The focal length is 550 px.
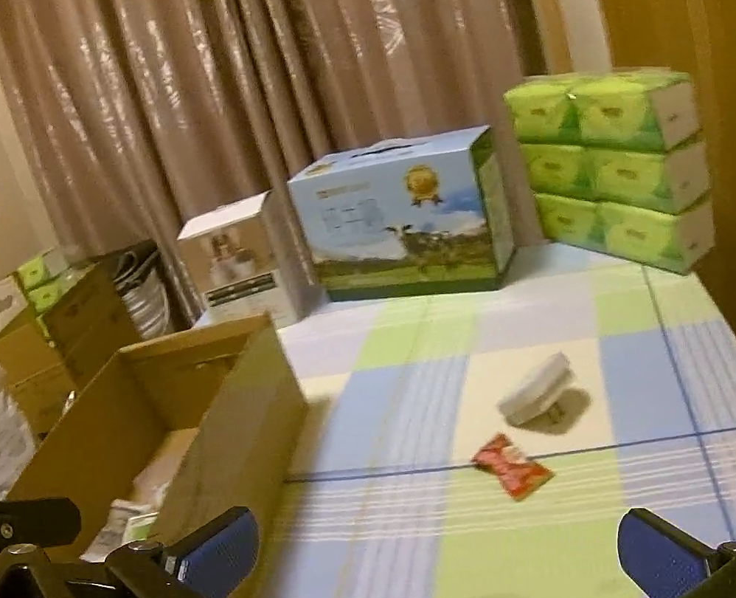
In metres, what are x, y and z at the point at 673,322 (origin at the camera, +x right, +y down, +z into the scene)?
(0.341, 0.019, 0.553)

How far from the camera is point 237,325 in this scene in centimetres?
58.1

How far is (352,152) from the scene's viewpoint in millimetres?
822

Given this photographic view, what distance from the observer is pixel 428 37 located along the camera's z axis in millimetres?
1468

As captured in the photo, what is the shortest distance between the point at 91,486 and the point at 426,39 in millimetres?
1411

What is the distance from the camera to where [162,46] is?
1586 mm

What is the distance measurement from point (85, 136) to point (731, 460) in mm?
2110

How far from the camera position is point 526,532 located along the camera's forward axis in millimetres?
382

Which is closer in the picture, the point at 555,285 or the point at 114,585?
the point at 114,585

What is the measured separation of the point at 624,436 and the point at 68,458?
21.54 inches

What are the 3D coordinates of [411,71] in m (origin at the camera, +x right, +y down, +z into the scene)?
(0.106, -0.651, 1.485)

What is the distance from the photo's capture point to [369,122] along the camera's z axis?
1.623 metres

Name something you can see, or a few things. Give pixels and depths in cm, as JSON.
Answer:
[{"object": "carton", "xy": [234, 409], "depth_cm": 46.4}, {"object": "white case", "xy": [537, 398], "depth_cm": 45.1}, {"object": "red packet", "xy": [512, 468], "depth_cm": 43.6}, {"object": "checked cloth", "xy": [515, 564], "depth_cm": 36.0}]

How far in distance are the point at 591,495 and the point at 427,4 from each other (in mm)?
1461

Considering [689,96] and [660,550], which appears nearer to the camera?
[660,550]

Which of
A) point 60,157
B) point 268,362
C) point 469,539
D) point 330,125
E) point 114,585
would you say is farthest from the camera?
point 60,157

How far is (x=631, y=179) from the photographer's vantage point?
0.635 metres

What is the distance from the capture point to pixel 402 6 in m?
1.418
